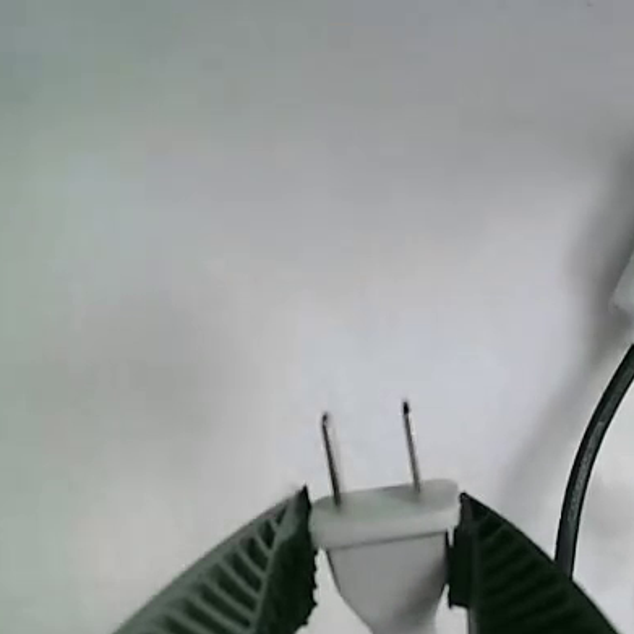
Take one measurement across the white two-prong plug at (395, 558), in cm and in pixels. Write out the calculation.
True span ≈ 2.0 cm
Edge pixels: (327, 552), (446, 563)
Span in the image = √((446 - 327)² + (563 - 552)²) = 120 px
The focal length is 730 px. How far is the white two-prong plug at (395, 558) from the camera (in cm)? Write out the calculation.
Depth = focal length × true span / span in the image = 730 × 2.0 / 120 = 12.2 cm
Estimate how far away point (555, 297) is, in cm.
21.9
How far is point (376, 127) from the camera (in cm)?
21.4
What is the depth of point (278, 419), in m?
0.22
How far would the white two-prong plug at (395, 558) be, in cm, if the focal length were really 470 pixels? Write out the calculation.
Depth = focal length × true span / span in the image = 470 × 2.0 / 120 = 7.8 cm
